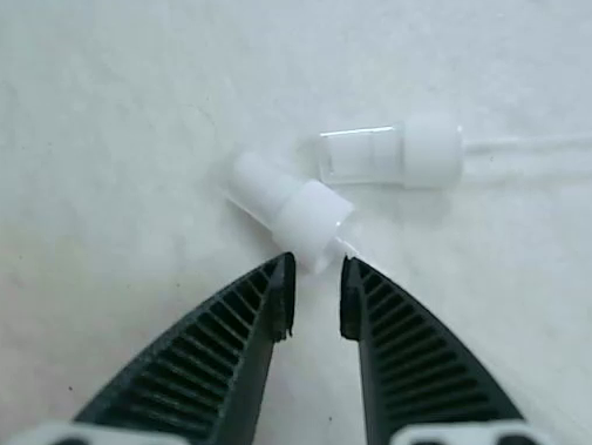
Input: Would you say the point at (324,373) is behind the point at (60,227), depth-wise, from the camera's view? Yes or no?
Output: No
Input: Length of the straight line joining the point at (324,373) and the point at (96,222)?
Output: 9.3 cm
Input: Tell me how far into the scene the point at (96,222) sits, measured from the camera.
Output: 18.6 cm
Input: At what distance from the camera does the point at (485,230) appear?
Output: 16.0 cm
